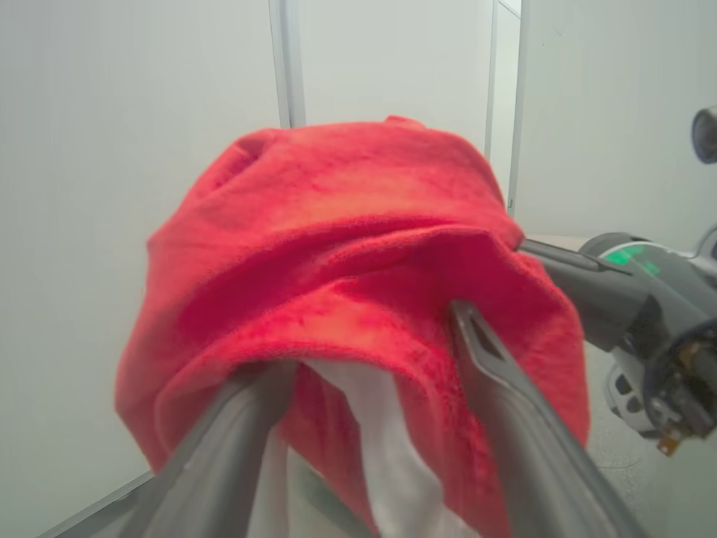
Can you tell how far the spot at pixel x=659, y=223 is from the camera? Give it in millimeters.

1116 millimeters, roughly.

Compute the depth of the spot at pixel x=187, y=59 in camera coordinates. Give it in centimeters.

Estimated at 62.8 centimeters.

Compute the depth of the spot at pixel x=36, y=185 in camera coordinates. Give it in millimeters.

That's 513 millimeters.

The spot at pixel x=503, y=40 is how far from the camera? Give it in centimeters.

I'd estimate 125.1 centimeters.

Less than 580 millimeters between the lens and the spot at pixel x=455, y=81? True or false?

False.

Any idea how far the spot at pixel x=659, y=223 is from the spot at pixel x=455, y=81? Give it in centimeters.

Roughly 84.0 centimeters.

